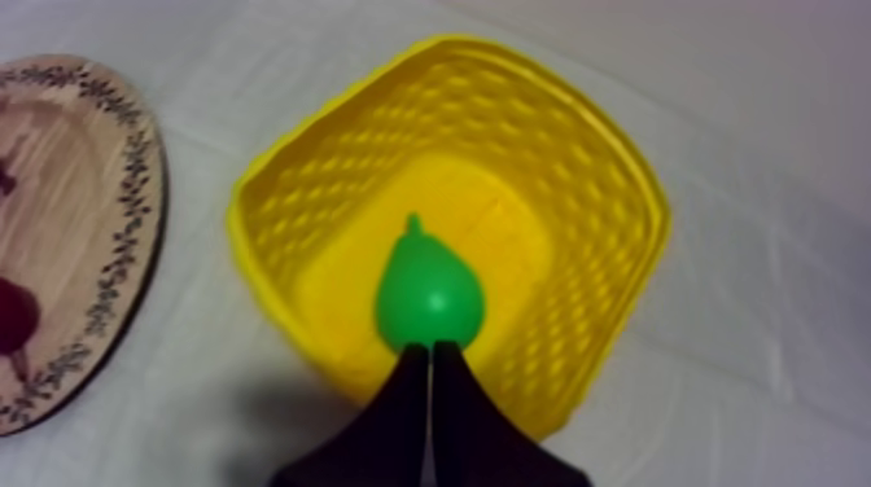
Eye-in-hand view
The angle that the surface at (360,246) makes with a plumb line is 89°.
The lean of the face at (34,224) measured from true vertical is 87°.
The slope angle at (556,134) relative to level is 84°.
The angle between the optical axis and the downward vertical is 27°.
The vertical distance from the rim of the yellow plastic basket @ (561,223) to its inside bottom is 0.105m.
